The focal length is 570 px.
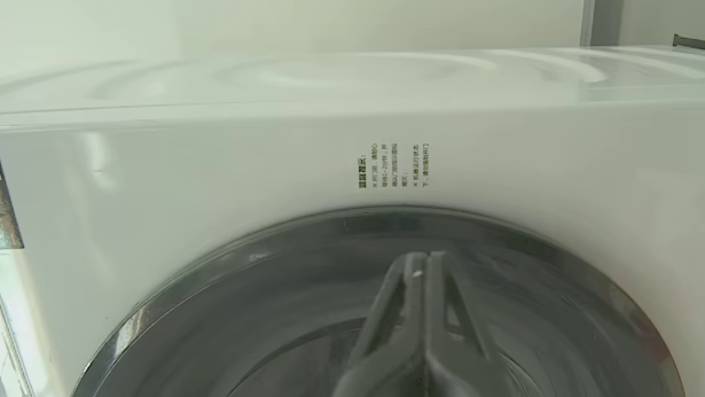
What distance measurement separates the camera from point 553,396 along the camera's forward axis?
0.428m

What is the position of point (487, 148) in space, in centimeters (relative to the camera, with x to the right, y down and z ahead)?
(9.2, -3.5, 38.3)

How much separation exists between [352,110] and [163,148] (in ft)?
0.403

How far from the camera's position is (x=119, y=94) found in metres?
0.491

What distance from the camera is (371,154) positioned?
1.271 feet

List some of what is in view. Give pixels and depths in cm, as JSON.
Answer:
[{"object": "machine", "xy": [542, 160], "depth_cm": 38.3}]

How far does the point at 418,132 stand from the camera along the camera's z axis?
1.257 ft

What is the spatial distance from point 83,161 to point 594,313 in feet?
1.186

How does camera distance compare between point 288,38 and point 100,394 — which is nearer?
point 100,394

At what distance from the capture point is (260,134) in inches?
15.26

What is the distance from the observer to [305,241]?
0.384 m

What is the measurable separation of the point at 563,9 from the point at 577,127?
72.6 cm

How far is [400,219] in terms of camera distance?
375 mm

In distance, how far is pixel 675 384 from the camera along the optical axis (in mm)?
414

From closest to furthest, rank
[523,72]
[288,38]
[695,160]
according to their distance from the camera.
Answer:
[695,160], [523,72], [288,38]

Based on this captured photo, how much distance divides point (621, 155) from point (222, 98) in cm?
29.1

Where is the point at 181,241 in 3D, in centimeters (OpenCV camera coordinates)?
(-11.4, 3.0, 40.6)

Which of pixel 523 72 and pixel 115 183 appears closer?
pixel 115 183
